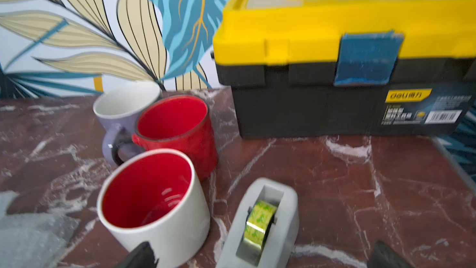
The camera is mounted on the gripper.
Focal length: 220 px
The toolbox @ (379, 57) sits 0.237 meters from the gripper's fingertips.
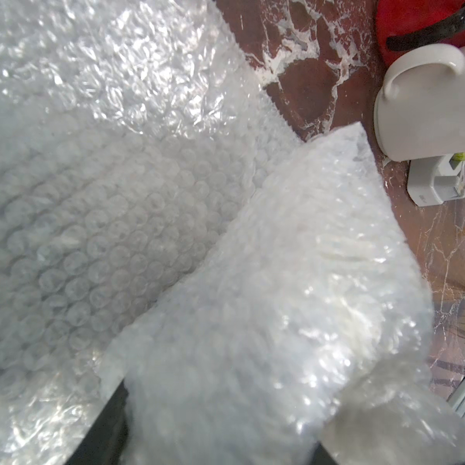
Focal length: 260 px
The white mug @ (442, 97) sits 0.289 meters from the gripper's fingertips.
